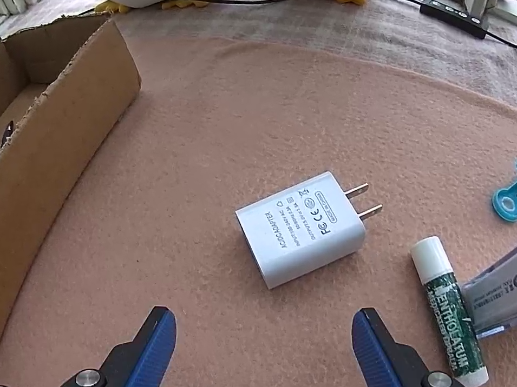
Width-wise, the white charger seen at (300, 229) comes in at 4.6 centimeters.
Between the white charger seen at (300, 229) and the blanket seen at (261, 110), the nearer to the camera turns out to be the white charger.
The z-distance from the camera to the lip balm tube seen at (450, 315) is 12.1 centimeters.
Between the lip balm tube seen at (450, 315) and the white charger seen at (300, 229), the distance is 7.5 centimeters.
